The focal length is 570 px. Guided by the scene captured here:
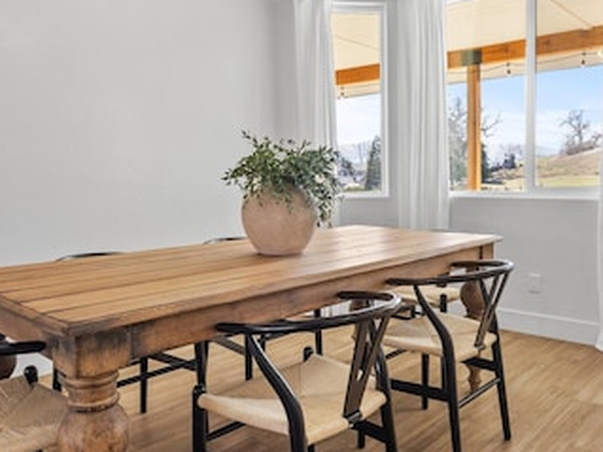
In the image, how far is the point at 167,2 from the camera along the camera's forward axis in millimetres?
3767

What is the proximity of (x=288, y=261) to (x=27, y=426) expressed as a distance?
93cm

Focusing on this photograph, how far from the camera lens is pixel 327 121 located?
4.31 meters

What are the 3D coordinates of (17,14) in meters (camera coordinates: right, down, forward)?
(-1.54, -1.17, 3.10)

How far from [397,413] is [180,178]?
2.14 m

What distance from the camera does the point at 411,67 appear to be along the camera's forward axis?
13.6 feet

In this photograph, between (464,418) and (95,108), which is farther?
(95,108)

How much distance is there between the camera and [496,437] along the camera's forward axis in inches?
95.7

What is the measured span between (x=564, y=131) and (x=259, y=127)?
2.24 metres

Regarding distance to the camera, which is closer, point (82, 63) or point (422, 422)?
point (422, 422)

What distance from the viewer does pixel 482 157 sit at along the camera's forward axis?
4.09 m

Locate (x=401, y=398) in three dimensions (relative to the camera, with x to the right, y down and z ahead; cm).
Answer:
(51, 84, 290)

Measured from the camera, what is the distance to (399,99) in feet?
14.2

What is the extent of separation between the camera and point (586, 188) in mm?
3594

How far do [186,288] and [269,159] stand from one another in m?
0.69

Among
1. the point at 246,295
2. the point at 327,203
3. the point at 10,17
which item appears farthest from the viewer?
the point at 10,17

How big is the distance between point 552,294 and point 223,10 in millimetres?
3067

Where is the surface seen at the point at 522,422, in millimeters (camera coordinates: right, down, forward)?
(982, 856, 2557)

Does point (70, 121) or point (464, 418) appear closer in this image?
point (464, 418)

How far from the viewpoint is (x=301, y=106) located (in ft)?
14.2

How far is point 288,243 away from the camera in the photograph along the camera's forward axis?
223 cm

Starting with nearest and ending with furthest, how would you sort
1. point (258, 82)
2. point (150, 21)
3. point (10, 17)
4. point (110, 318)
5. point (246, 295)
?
point (110, 318) → point (246, 295) → point (10, 17) → point (150, 21) → point (258, 82)

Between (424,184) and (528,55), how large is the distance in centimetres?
117
